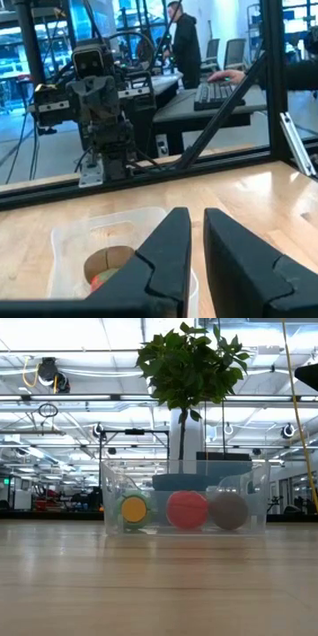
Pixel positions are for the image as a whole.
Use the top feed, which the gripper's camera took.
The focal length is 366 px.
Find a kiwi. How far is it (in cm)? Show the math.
Location: (105, 262)
Endpoints: (84, 272), (130, 248)
Size in pixels = √((130 − 84)² + (272 − 248)²) = 52 px
True size ≈ 5.9 cm
Depth = focal length × true size ÷ size in pixels = 366 × 5.9 ÷ 52 = 41.5 cm
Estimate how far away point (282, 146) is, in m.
0.801
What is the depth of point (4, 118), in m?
5.384
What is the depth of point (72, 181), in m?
0.811
